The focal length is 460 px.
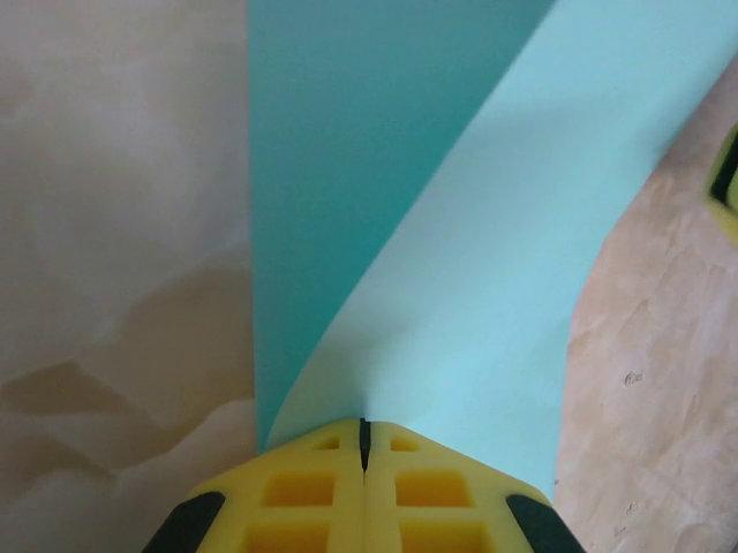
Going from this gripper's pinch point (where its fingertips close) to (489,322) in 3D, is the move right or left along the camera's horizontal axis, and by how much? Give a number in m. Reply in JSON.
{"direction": "right", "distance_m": 0.030}

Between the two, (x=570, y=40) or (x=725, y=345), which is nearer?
(x=570, y=40)

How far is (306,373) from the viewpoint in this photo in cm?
8.4

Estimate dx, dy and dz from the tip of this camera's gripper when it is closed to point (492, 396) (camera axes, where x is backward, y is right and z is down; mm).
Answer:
(-24, 33, -4)

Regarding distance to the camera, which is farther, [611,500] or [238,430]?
[611,500]

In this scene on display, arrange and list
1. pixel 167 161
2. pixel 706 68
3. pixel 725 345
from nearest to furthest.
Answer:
1. pixel 167 161
2. pixel 706 68
3. pixel 725 345

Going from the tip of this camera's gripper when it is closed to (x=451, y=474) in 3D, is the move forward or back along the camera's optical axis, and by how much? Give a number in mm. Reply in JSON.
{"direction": "back", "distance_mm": 24}

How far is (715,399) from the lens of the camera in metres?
0.230

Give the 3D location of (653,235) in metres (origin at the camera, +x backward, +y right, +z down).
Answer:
(-0.152, 0.099, -0.015)

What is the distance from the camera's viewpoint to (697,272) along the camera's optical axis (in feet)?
0.593

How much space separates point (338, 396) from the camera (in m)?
0.089

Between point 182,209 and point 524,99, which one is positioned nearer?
point 182,209

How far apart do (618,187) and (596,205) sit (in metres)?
0.012

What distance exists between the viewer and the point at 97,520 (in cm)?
6.9

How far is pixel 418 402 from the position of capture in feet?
0.334

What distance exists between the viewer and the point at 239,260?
2.87 inches

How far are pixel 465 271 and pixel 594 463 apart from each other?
0.373 feet

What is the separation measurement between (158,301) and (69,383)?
0.053ft

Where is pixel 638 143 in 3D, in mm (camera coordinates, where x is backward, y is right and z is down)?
(-133, 82, -41)

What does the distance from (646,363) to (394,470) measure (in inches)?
5.71

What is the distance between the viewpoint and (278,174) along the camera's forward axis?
0.073 meters

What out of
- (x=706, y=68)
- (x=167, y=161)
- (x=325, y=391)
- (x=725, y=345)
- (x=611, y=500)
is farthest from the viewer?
(x=725, y=345)

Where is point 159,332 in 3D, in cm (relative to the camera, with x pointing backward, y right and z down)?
(-6.8, -3.0, 0.8)

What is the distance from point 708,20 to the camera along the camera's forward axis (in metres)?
0.141

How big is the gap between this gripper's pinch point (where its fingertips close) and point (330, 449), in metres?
0.018

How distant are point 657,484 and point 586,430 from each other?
9.2cm
